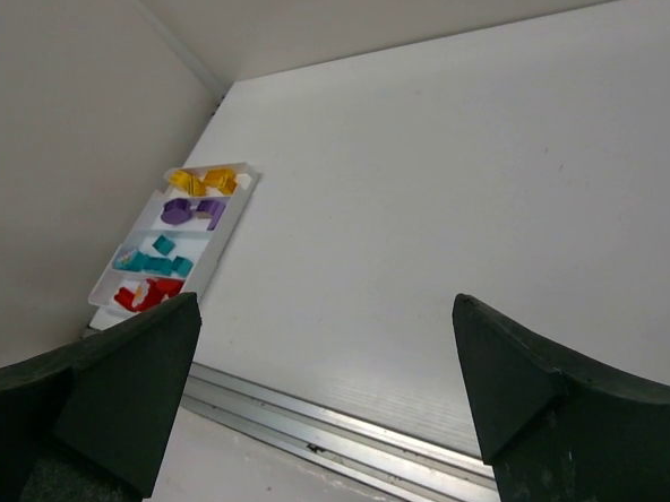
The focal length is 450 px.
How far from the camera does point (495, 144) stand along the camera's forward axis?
2.105ft

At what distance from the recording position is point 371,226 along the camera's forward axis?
67.5 centimetres

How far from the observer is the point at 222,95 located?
120.3 cm

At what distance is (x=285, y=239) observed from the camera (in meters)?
0.76

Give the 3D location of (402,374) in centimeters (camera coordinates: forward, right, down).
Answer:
(53.2, 8.1, 14.8)

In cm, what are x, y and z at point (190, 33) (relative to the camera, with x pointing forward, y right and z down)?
(105.3, -34.5, -52.0)

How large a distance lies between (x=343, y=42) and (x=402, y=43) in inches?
5.07

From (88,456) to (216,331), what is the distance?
25.84 inches

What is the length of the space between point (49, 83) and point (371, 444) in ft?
2.96

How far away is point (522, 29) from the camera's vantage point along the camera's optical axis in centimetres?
73.6

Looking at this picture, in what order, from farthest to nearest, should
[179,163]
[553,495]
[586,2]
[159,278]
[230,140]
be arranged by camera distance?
[179,163], [230,140], [159,278], [586,2], [553,495]

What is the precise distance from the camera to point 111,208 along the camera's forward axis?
988mm

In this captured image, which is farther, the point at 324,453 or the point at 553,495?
the point at 324,453

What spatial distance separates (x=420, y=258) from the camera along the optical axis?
60.4cm

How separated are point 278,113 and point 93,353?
0.94 meters

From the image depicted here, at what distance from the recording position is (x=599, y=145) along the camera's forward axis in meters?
0.56

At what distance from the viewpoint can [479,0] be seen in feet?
2.43

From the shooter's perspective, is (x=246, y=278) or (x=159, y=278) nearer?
(x=246, y=278)

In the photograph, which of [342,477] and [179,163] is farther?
[179,163]

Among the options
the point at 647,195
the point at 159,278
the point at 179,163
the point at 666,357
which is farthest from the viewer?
the point at 179,163

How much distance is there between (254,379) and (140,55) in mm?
816

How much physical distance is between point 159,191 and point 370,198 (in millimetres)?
543

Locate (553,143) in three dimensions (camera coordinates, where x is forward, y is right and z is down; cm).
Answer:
(59.3, 29.7, -14.7)
